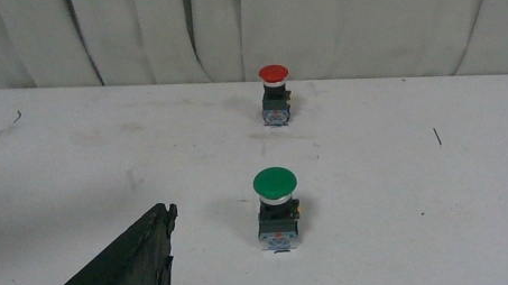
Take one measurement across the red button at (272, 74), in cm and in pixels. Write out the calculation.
Real span ≈ 3.6 cm
Edges: (259, 74), (287, 74)
Span in pixels = 287 − 259 = 28 px
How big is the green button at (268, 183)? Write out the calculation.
Real span ≈ 3.8 cm
Edges: (254, 183), (296, 183)
Span in pixels = 296 − 254 = 42 px
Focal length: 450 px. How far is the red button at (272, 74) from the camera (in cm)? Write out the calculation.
Distance = focal length × real span ÷ span in pixels = 450 × 3.6 ÷ 28 = 57.9 cm
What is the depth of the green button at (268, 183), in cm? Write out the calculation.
Distance = focal length × real span ÷ span in pixels = 450 × 3.8 ÷ 42 = 40.7 cm
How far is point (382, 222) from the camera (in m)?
0.456
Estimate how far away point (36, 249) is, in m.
0.439
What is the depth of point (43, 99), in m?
0.692
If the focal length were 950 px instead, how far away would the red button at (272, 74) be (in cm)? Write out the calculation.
Distance = focal length × real span ÷ span in pixels = 950 × 3.6 ÷ 28 = 122.1 cm
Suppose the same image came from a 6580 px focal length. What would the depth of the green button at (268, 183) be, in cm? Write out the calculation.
Distance = focal length × real span ÷ span in pixels = 6580 × 3.8 ÷ 42 = 595.3 cm
